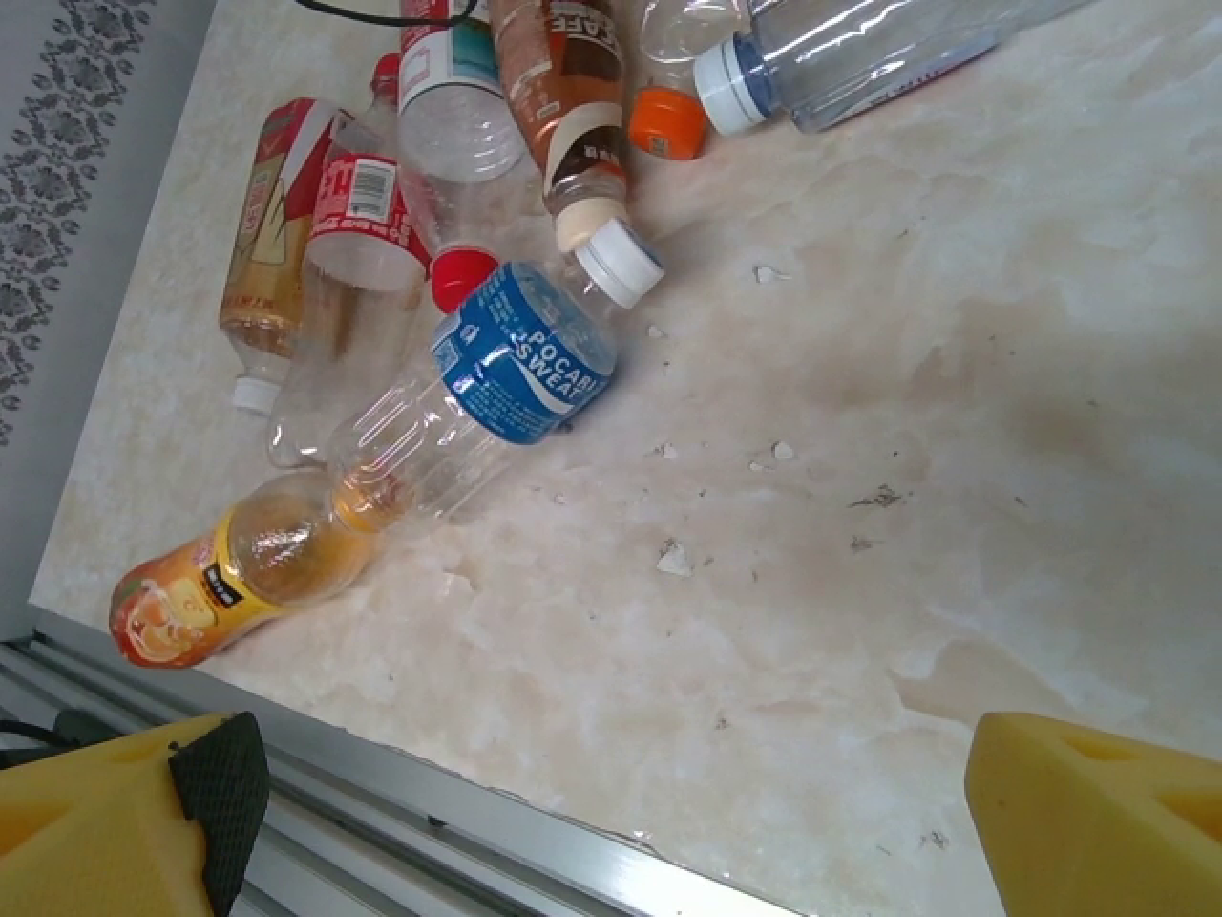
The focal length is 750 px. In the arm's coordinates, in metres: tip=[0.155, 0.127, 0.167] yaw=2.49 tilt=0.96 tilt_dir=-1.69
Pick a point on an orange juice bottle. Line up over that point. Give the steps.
Orange juice bottle: at (287, 549)
Going straight down, the gripper lands at: (936, 733)
Error right in the picture ≈ -0.266 m
Error up in the picture ≈ 0.080 m
Picture right, in the arm's axes = (cos(yaw), sin(yaw)) = (cos(2.49), sin(2.49)) = (-0.795, 0.606)
Picture up, in the arm's axes = (-sin(yaw), cos(yaw)) = (-0.606, -0.795)
Move = error right * picture right + error up * picture up = -0.266 * (-0.795, 0.606) + 0.080 * (-0.606, -0.795) = (0.163, -0.225) m
Target = tip + move = (0.155, 0.127) + (0.163, -0.225) = (0.318, -0.098) m
Length of the move = sqrt(0.163^2 + (-0.225)^2) = 0.278 m
Lined up already (within 0.02 m)? 0.278 >= 0.02, so no
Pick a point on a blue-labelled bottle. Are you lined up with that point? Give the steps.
Blue-labelled bottle: at (510, 363)
Going straight down, the gripper lands at: (936, 733)
Error right in the picture ≈ -0.120 m
Error up in the picture ≈ 0.130 m
Picture right, in the arm's axes = (cos(yaw), sin(yaw)) = (cos(2.49), sin(2.49)) = (-0.795, 0.606)
Picture up, in the arm's axes = (-sin(yaw), cos(yaw)) = (-0.606, -0.795)
Move = error right * picture right + error up * picture up = -0.120 * (-0.795, 0.606) + 0.130 * (-0.606, -0.795) = (0.017, -0.176) m
Target = tip + move = (0.155, 0.127) + (0.017, -0.176) = (0.172, -0.049) m
Length of the move = sqrt(0.017^2 + (-0.176)^2) = 0.177 m
Lined up (within 0.02 m)? 0.177 >= 0.02, so no
